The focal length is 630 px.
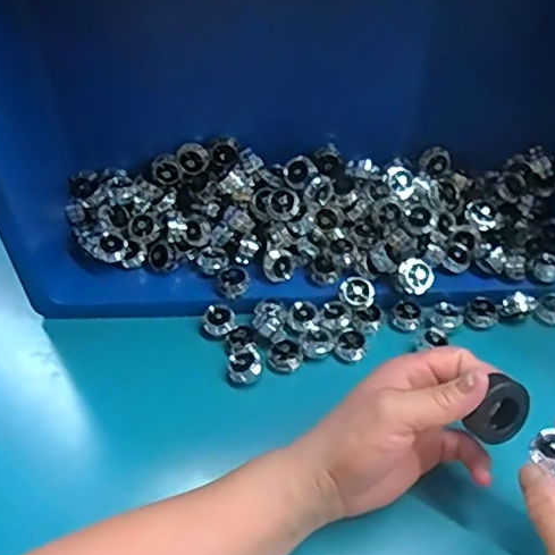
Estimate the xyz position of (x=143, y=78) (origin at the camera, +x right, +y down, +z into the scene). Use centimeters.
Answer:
(-10.5, -15.6, 50.2)

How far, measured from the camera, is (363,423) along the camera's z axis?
1.108ft

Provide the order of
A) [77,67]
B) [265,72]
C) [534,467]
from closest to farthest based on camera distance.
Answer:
[534,467], [77,67], [265,72]

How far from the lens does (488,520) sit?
0.391 m

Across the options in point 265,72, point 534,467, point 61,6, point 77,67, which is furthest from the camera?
point 265,72

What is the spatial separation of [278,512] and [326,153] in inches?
11.31

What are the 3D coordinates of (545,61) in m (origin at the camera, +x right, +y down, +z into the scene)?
(0.213, -0.171, 0.495)

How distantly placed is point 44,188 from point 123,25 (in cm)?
14.4

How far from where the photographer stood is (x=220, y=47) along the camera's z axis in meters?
0.500

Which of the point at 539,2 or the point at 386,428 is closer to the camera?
the point at 386,428

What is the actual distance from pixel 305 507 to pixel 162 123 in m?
0.333

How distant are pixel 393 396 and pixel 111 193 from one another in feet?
0.953

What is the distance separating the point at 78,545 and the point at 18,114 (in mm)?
309

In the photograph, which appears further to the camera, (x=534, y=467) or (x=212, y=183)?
(x=212, y=183)

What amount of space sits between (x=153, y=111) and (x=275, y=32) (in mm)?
117

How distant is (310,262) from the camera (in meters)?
0.501

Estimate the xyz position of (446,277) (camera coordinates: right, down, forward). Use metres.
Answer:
(0.134, 0.000, 0.496)

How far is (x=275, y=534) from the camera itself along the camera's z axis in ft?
1.115

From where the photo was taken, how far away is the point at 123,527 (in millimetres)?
340

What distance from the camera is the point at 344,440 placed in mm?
339

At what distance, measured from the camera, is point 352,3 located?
0.485m

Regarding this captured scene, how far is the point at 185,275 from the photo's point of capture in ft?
1.712

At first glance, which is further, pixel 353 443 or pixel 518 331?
pixel 518 331
